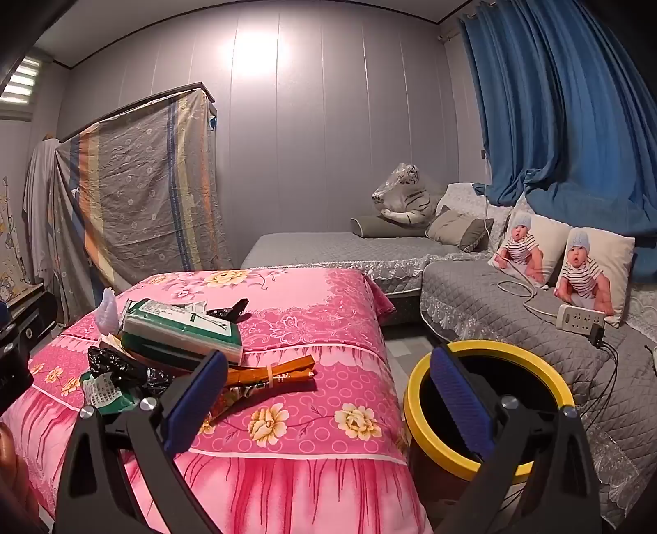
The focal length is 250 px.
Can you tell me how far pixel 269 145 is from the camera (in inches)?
72.38

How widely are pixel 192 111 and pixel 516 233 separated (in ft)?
6.792

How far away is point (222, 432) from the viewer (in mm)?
203

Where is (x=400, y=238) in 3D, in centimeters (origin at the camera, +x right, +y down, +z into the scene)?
(56.7, -32.7, 191.2)

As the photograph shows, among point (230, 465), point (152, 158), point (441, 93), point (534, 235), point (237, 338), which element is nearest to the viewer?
point (230, 465)

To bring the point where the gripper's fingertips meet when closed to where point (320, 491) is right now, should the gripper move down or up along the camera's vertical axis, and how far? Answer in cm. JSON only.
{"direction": "down", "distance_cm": 13.0}

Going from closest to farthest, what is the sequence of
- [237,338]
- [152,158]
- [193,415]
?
[193,415]
[237,338]
[152,158]

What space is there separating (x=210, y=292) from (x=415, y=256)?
1116mm

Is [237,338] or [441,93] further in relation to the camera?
[441,93]

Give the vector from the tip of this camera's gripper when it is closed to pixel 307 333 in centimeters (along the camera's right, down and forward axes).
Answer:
(-3.5, 4.7, 25.7)

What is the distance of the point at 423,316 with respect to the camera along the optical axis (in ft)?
4.053

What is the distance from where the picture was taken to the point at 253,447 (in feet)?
0.615

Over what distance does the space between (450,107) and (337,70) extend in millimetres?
1230

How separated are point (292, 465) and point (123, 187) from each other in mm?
1917

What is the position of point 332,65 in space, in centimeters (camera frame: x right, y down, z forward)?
(3.6, -192.9, 166.5)

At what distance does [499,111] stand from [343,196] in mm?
1570

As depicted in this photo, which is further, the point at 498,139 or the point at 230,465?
the point at 498,139

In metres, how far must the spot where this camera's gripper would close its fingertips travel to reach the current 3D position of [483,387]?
0.079

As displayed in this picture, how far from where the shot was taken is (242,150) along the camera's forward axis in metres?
1.809

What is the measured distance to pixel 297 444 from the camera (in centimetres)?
19.3

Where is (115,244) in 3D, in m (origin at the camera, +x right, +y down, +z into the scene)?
(-1.532, -0.252, 1.319)

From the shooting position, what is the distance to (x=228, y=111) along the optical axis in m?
1.662

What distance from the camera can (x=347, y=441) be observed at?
0.198 metres

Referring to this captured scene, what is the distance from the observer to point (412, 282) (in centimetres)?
126.9

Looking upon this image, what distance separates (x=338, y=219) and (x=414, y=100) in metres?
1.444

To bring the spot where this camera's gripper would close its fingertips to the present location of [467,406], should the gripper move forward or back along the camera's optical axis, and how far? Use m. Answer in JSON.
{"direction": "back", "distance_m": 0.057}
